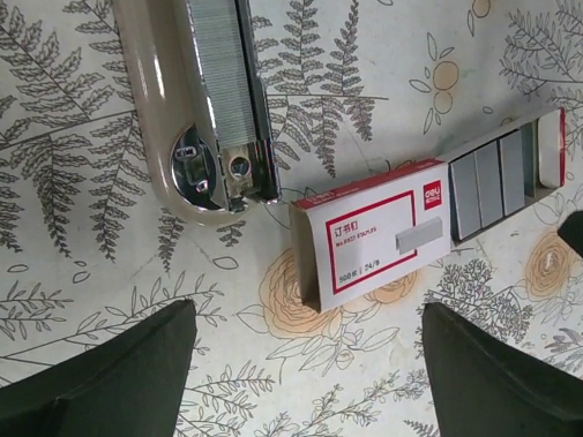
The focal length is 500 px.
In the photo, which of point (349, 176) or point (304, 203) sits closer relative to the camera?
point (304, 203)

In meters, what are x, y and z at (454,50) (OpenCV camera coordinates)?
(0.062, -0.064, 0.190)

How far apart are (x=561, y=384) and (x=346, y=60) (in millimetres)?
126

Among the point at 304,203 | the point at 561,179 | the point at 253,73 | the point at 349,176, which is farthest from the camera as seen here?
the point at 561,179

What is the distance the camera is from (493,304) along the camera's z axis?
244 mm

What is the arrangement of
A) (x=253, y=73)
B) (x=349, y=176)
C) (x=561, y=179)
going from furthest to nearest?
(x=561, y=179) > (x=349, y=176) > (x=253, y=73)

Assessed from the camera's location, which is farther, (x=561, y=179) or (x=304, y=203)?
(x=561, y=179)

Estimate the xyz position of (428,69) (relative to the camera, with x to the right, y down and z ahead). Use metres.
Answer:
(0.052, -0.056, 0.187)

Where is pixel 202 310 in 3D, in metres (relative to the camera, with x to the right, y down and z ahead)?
(-0.031, 0.032, 0.174)

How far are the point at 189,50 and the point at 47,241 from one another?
0.070 meters

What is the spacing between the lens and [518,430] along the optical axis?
7.6cm

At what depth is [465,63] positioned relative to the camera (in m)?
0.194

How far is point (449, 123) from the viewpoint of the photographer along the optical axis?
199mm

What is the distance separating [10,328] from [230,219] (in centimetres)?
7.2

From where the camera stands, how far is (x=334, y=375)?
0.687 feet

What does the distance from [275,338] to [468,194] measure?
0.321ft

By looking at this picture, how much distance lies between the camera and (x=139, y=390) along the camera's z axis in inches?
3.98

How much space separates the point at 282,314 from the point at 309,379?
1.43 inches

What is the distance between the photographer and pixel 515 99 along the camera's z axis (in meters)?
0.211

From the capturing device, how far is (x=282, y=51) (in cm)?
16.1

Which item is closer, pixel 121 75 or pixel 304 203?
pixel 121 75

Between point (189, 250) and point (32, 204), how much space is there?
4.8cm

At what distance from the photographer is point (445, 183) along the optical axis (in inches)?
7.54
